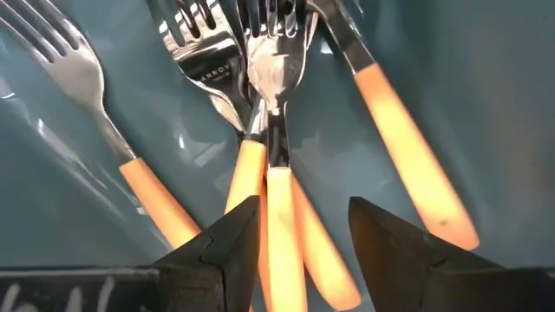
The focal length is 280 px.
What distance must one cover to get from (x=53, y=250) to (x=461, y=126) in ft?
0.73

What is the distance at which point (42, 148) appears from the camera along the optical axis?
0.13m

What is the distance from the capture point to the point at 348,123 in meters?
0.12

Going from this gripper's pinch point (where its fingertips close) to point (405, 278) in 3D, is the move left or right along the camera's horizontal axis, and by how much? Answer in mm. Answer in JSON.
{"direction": "right", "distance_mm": 20}

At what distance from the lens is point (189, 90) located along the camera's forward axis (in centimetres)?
12.0

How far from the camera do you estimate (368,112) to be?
123 millimetres

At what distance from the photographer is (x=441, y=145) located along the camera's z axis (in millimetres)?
129

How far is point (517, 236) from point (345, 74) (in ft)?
0.43

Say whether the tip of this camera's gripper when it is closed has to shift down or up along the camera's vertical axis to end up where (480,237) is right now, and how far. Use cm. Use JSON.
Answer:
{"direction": "down", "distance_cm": 2.3}

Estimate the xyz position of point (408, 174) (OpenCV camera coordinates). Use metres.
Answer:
(0.054, 0.007, 0.117)

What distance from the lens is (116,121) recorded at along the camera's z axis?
0.12m

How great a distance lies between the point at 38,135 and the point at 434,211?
0.18 metres

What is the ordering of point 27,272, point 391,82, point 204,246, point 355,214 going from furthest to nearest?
point 391,82, point 355,214, point 204,246, point 27,272

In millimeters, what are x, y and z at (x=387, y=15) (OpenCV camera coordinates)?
(42, -56, 109)

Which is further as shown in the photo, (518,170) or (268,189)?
(518,170)

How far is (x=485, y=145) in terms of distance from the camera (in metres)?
0.13

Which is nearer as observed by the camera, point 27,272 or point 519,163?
point 27,272

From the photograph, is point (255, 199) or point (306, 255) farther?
point (306, 255)

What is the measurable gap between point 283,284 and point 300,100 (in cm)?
7.7

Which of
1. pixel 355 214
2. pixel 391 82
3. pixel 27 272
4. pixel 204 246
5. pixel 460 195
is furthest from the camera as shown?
pixel 460 195

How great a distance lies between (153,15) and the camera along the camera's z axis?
10.5 centimetres

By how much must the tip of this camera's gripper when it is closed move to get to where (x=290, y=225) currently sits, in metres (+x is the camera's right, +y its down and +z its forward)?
(-0.006, 0.008, 0.003)

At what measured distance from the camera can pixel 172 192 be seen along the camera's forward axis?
0.14 meters

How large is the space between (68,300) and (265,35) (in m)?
0.10

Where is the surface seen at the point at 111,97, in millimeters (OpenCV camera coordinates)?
(-73, -26, 121)

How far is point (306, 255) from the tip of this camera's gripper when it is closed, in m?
0.03

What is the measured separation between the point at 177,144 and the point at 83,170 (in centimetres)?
4.9
